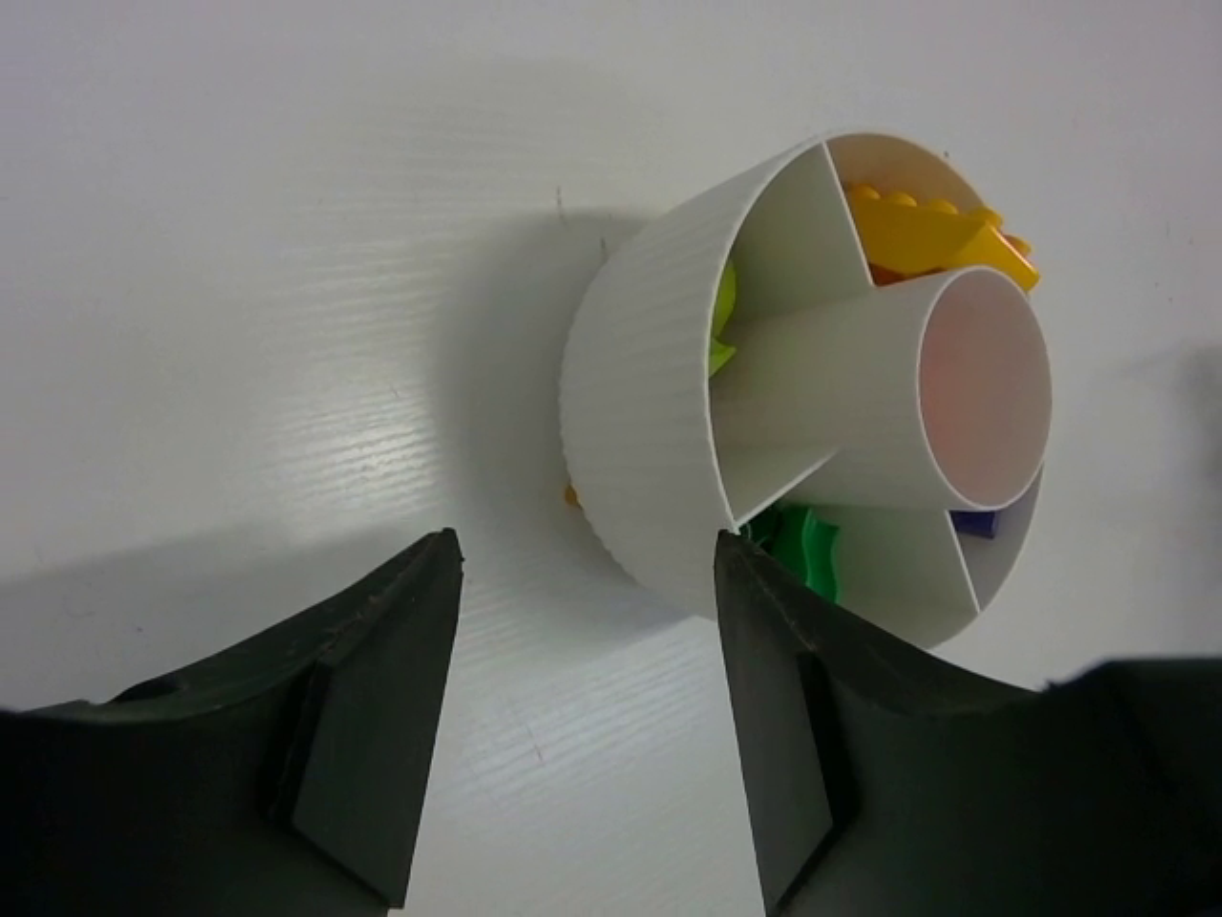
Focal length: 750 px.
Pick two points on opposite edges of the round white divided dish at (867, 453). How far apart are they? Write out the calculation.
Physical size ≈ 13.8 cm
Opposite edges: (567, 345), (1046, 408)
Size in the image = sqrt((1046 - 567)^2 + (408 - 345)^2) = 483 px
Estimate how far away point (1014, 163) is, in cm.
41.4
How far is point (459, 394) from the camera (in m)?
0.237
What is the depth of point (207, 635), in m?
0.199
